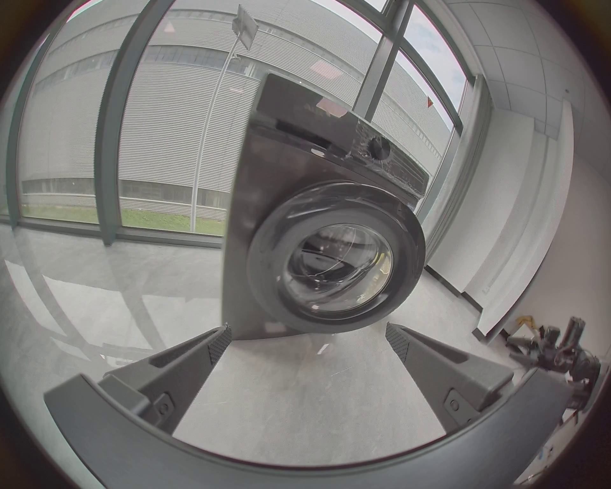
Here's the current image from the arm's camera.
1. Is the point at (342, 138) nearer to the camera than the point at (171, 192), or the other way round?
point at (342, 138)
2. how far is the point at (171, 192) from the point at (188, 195) in real life
(Unit: mm) A rough figure will do. Leave out the unit.
116
3. Which lies at the greater depth: the point at (395, 168) or the point at (296, 334)?
point at (296, 334)
4. Could you tell me how far apart the point at (296, 334) and the point at (429, 215) really are, in mm? A rough figure will do. Leave out the unit.
1963
5. depth from camera for the point at (273, 191)
(Unit: mm) A rough figure will do. Leave out the unit.
331
6. What's the depth to the point at (429, 215), in mm? A rough figure will do. Leave out the unit.
1675
7. Tell me the distance from the viewpoint to the point at (188, 195). (Unit: mm) A rough figure will do. Leave out the unit.
882
8. What's the 3D distance the point at (342, 138) to the point at (395, 168), in mm? A rough figure will do. Leave out the unit.
193
